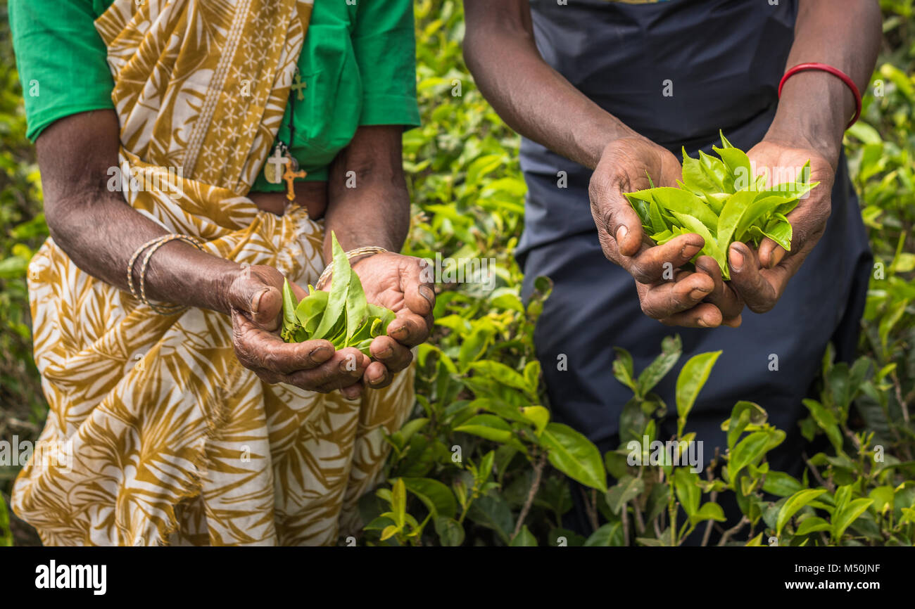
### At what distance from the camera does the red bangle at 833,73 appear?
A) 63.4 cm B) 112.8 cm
B) 112.8 cm

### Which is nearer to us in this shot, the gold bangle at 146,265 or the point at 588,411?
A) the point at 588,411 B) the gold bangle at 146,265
B) the gold bangle at 146,265

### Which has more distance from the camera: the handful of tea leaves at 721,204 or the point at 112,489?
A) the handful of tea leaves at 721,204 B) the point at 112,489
B) the point at 112,489

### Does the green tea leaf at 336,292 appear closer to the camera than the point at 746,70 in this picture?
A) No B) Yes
B) Yes

